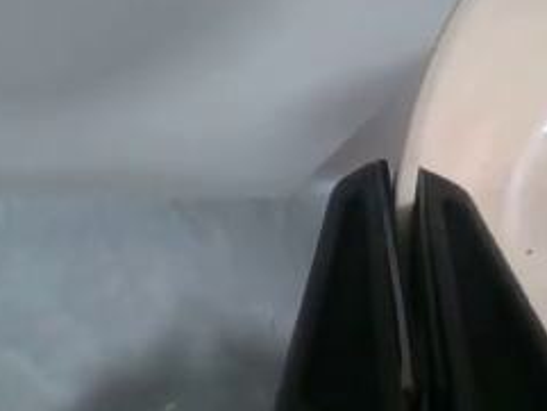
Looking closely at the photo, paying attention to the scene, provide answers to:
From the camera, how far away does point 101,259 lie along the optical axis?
0.760m

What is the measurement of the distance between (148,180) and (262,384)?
0.277 meters

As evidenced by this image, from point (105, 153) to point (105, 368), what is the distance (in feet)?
0.918

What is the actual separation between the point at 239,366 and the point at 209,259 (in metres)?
0.116

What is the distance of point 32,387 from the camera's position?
0.724m

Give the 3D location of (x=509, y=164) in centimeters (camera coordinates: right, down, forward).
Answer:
(5.3, -0.9, 16.1)

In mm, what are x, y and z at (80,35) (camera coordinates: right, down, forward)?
(-92, -81, 368)

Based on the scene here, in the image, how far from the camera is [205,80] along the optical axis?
42.8 centimetres

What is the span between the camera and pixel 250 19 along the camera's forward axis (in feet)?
1.176

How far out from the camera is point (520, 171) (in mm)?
163

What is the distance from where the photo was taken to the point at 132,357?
0.752m

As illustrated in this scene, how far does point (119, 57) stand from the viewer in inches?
15.45

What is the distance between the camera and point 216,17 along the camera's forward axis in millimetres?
355

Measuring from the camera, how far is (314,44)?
0.387 meters

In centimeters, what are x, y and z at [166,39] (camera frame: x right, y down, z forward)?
(-5.2, -8.1, 37.4)

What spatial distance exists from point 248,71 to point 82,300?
41.0cm
